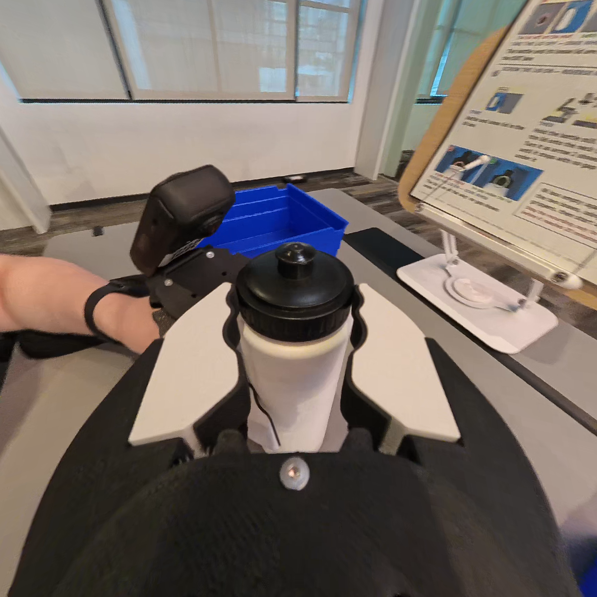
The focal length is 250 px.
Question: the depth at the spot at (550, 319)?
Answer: approximately 410 millimetres

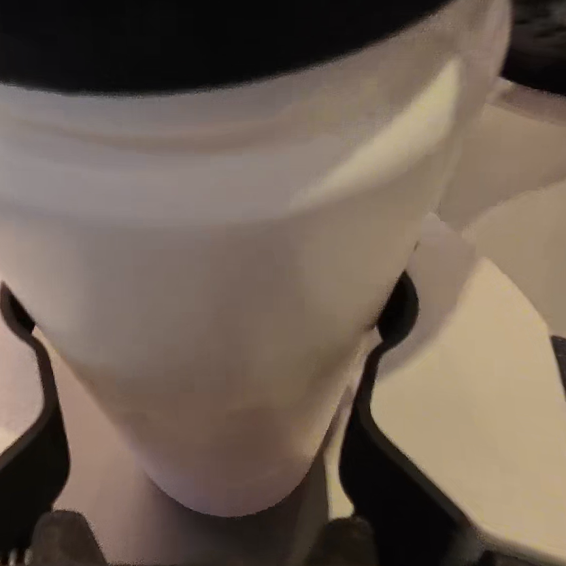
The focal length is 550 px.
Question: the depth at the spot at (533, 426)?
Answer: approximately 80 millimetres

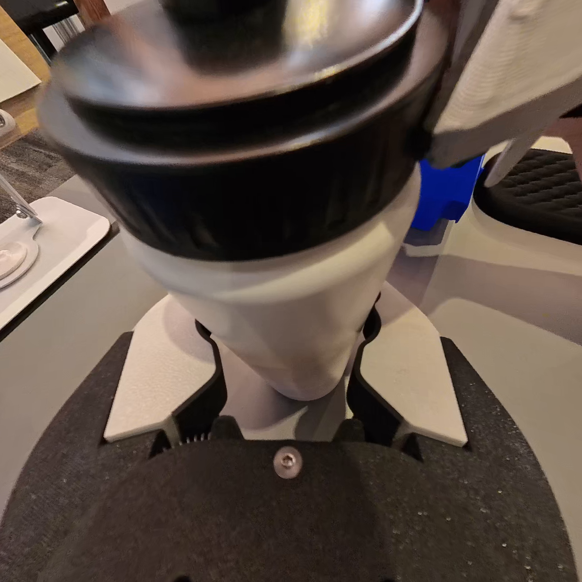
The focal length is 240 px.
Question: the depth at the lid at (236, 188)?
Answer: approximately 30 millimetres

